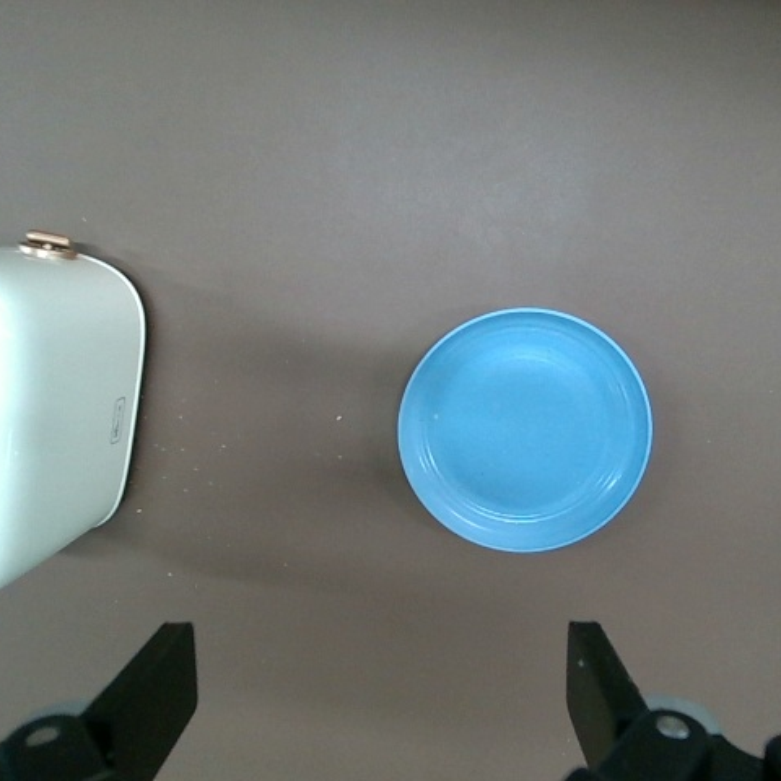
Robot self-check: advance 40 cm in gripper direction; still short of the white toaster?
nope
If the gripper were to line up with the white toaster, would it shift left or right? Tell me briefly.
Left, that's it.
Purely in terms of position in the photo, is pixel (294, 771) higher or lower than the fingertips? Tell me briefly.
In the photo, pixel (294, 771) appears lower than the fingertips.
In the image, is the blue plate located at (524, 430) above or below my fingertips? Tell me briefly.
The blue plate located at (524, 430) appears above the fingertips in the image.
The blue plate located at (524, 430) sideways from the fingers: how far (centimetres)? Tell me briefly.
I'd say 9.2 cm to the right.
